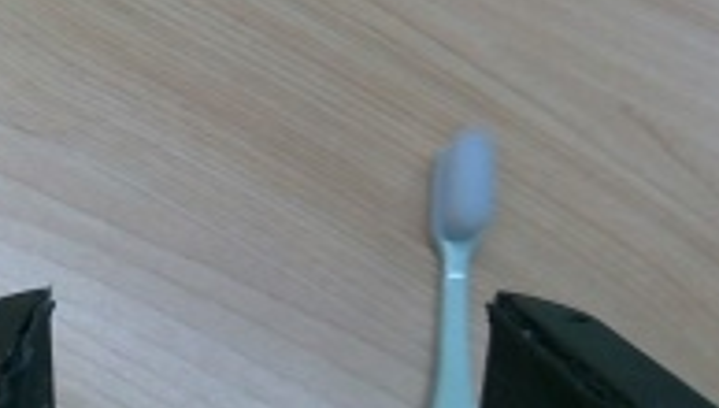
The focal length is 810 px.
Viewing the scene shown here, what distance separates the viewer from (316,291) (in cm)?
19.9

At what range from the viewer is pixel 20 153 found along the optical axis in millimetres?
194

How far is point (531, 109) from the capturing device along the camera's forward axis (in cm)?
23.9

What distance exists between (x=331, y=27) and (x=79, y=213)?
0.293 feet

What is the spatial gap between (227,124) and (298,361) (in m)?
0.07

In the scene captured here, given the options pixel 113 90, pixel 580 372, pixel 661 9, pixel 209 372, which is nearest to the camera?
pixel 580 372

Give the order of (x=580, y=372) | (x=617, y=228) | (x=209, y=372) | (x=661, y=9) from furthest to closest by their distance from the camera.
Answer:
(x=661, y=9), (x=617, y=228), (x=209, y=372), (x=580, y=372)

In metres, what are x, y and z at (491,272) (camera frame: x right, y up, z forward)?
(0.032, -0.018, 0.214)

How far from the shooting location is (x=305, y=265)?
0.20 m

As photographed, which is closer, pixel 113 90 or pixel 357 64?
pixel 113 90

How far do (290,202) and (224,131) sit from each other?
0.03 meters

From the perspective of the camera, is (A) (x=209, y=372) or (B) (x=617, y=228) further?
(B) (x=617, y=228)

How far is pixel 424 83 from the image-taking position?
0.23m

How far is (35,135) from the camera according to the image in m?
0.20

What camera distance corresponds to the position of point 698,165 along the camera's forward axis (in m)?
0.24

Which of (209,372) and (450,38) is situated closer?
(209,372)

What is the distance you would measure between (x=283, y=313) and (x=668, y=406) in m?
0.12

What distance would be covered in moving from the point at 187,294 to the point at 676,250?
12.9cm

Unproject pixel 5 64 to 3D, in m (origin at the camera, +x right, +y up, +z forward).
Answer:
(-0.093, 0.037, 0.204)

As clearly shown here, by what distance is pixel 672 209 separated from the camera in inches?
9.27

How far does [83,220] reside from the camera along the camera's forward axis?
0.626 feet

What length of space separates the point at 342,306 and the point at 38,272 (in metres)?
0.07

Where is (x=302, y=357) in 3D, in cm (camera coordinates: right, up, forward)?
(-1.4, -3.7, 19.0)
